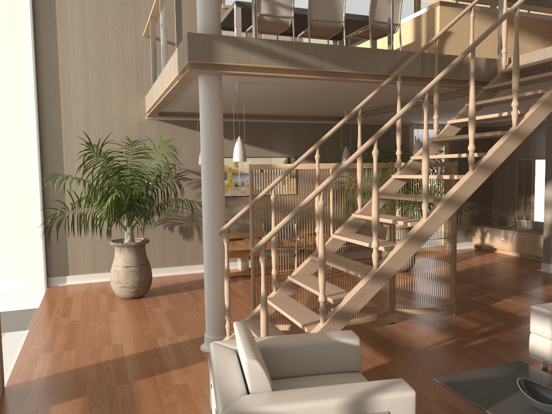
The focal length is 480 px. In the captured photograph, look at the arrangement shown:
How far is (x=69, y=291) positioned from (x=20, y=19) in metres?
3.43

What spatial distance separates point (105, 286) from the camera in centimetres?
670

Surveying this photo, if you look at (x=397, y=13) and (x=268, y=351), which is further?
(x=397, y=13)

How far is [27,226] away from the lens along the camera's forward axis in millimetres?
5204

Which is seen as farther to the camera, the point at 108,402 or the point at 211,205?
the point at 211,205

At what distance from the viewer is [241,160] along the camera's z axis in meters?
4.87

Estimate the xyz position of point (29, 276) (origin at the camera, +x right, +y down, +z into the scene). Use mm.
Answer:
(-2661, 747, 5158)

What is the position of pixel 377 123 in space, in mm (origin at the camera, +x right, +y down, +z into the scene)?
(1791, -1475, 8469)

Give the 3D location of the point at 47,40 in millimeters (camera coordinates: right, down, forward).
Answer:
(-3146, -2286, 6573)

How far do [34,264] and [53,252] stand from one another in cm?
124

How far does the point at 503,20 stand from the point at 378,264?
2084mm

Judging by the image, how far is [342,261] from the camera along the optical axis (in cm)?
384

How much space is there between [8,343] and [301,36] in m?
4.31

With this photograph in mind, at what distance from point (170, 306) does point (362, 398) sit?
389 cm

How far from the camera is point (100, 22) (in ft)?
22.3

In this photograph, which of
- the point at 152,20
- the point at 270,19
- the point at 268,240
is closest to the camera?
the point at 268,240

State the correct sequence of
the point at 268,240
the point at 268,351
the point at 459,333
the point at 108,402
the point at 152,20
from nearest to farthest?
the point at 268,351
the point at 268,240
the point at 108,402
the point at 459,333
the point at 152,20

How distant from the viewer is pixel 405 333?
4.59 m

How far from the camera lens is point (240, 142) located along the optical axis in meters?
4.88

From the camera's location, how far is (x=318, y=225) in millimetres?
4214

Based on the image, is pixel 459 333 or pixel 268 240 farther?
pixel 459 333

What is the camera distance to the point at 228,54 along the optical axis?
396 cm

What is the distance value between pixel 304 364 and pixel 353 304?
0.68 meters
